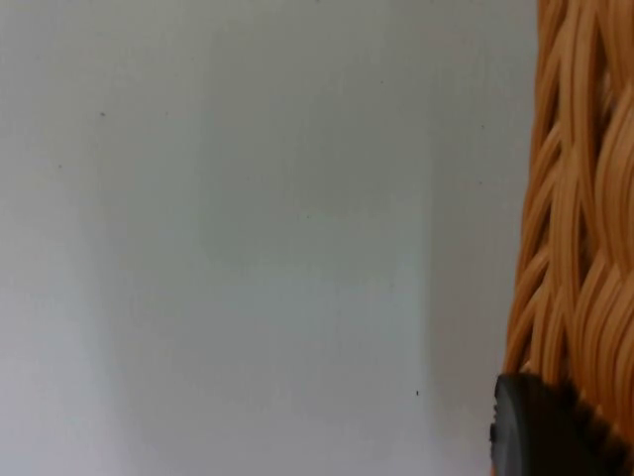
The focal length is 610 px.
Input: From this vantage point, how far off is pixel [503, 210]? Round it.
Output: 26 cm
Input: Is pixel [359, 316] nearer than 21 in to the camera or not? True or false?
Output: true
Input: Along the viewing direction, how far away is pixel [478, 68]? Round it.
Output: 24 cm
